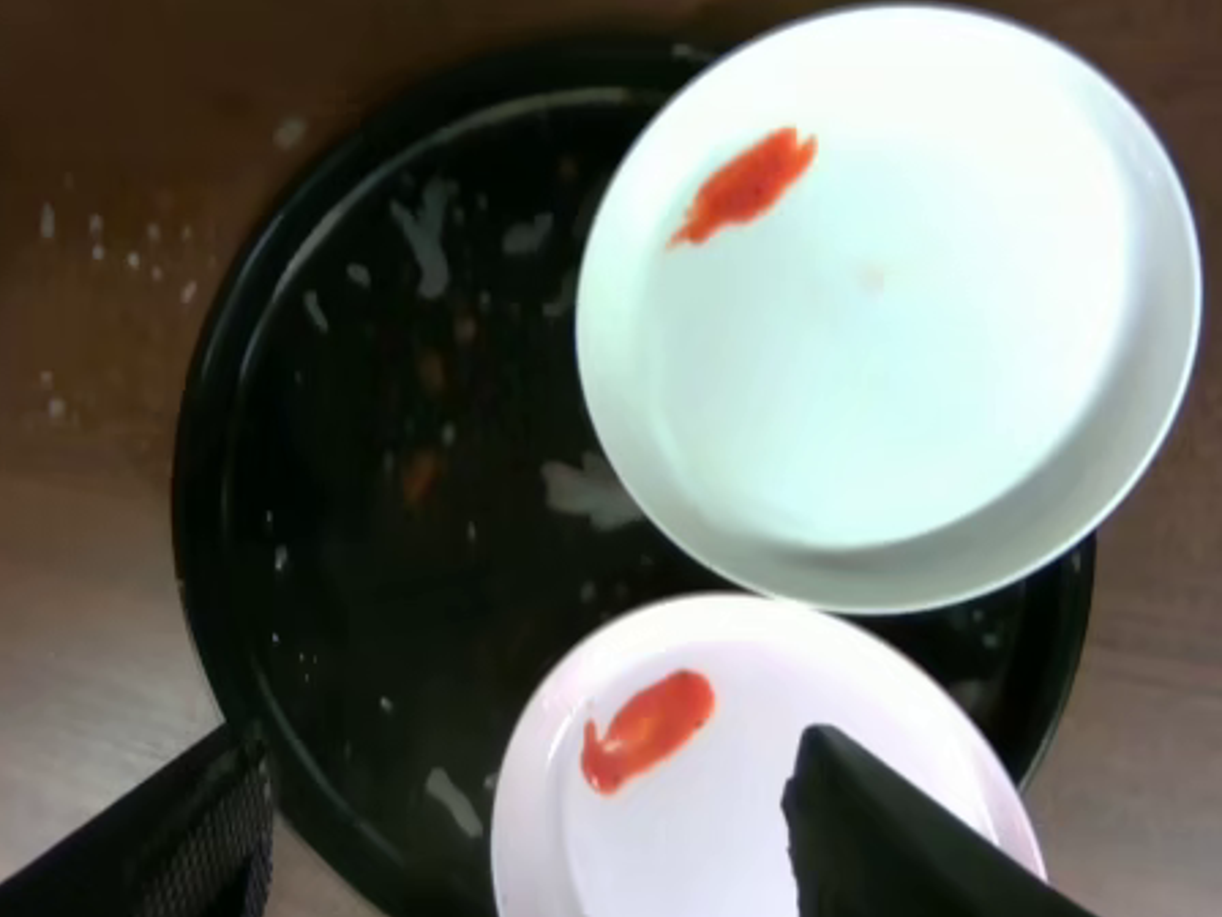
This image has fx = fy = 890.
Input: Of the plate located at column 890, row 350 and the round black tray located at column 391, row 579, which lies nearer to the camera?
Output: The plate
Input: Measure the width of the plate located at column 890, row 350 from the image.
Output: ~18.7 centimetres
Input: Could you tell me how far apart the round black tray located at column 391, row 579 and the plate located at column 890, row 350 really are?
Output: ~22.1 centimetres
